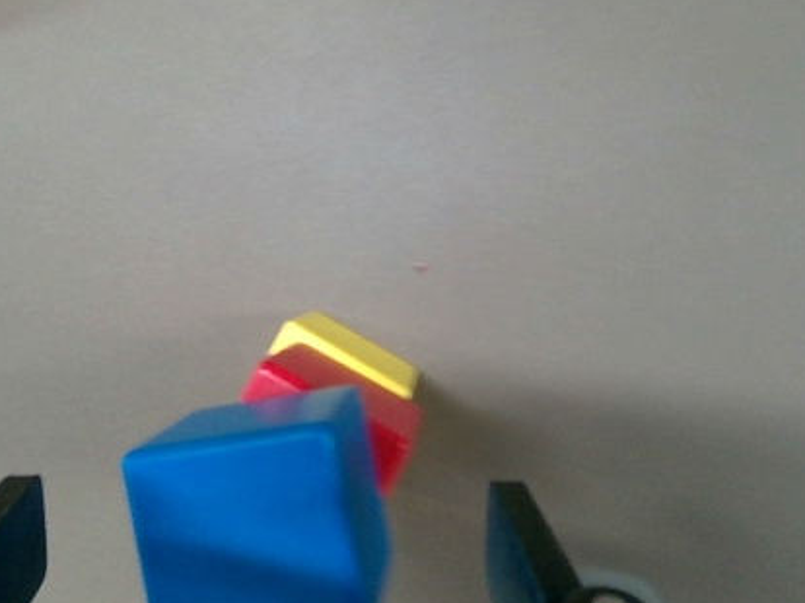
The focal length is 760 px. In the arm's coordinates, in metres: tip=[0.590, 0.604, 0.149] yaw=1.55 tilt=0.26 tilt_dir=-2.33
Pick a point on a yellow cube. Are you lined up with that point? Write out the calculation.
Yellow cube: pixel (349, 351)
Spot straight below the gripper: (274, 500)
Gap right in the picture ≈ -0.001 m
Gap up in the picture ≈ 0.021 m
Picture right, in the arm's axes = (cos(yaw), sin(yaw)) = (cos(1.55), sin(1.55)) = (0.021, 1.000)
Picture up, in the arm's axes = (-sin(yaw), cos(yaw)) = (-1.000, 0.021)
Move = gap right × picture right + gap up × picture up = -0.001 × (0.021, 1.000) + 0.021 × (-1.000, 0.021) = (-0.021, -0.001) m
Target = tip + move = (0.590, 0.604) + (-0.021, -0.001) = (0.569, 0.603) m
Length of the move = √((-0.021)² + (-0.001)²) = 0.021 m
Lined up (within 0.02 m)? 0.021 ≥ 0.02, so no
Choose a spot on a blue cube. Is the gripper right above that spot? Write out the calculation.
Blue cube: pixel (257, 547)
Spot straight below the gripper: (274, 500)
Gap right in the picture ≈ -0.004 m
Gap up in the picture ≈ -0.009 m
Picture right, in the arm's axes = (cos(yaw), sin(yaw)) = (cos(1.55), sin(1.55)) = (0.021, 1.000)
Picture up, in the arm's axes = (-sin(yaw), cos(yaw)) = (-1.000, 0.021)
Move = gap right × picture right + gap up × picture up = -0.004 × (0.021, 1.000) + (-0.009) × (-1.000, 0.021) = (0.009, -0.004) m
Target = tip + move = (0.590, 0.604) + (0.009, -0.004) = (0.599, 0.600) m
Length of the move = √(0.009² + (-0.004)²) = 0.010 m
Lined up (within 0.02 m)? 0.010 < 0.02, so yes
